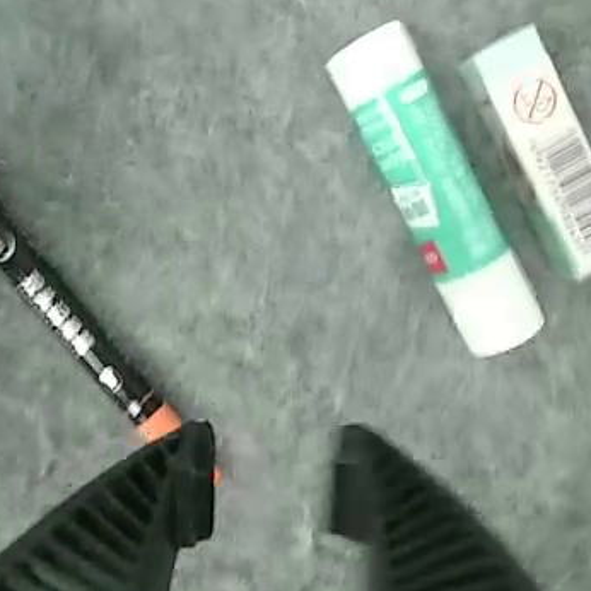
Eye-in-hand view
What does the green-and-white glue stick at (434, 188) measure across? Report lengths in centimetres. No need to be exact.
2 cm
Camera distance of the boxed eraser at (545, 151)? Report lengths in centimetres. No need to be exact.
18 cm
